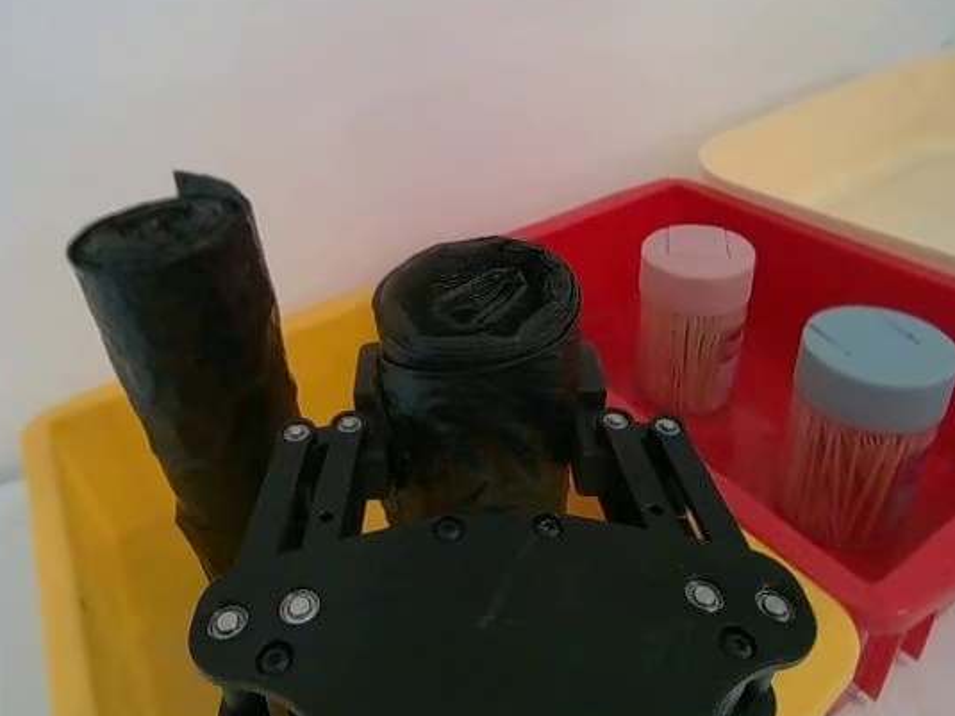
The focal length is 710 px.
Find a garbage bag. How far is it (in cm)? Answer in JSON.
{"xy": [174, 279], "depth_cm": 17.6}
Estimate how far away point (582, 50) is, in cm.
43.5
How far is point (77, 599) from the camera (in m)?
0.204
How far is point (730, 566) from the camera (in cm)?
10.7
